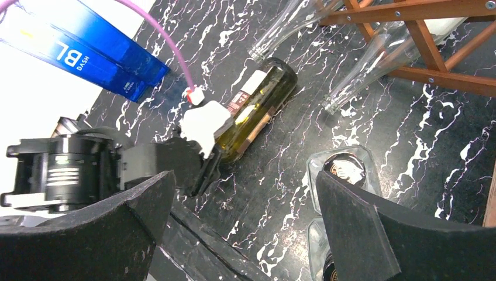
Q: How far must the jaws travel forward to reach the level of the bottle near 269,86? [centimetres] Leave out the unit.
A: 26
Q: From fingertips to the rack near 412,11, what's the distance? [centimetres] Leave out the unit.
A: 28
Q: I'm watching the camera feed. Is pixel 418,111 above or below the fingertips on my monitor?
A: above
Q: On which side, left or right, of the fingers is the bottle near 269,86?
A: right
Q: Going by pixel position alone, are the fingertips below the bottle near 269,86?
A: yes
